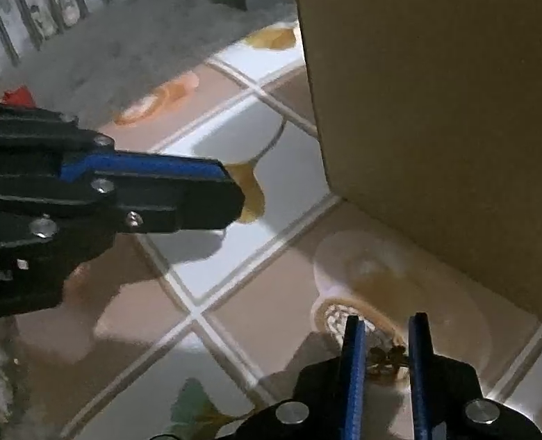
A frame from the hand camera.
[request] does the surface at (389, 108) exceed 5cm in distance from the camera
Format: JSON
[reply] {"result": true}
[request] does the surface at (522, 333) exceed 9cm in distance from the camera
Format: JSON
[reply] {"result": true}
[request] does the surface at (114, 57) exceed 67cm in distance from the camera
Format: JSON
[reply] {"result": true}
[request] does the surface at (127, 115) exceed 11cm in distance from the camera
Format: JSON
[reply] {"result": true}
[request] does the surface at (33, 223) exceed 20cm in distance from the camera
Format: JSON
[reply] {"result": false}
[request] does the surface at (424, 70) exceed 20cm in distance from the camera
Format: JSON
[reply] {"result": false}
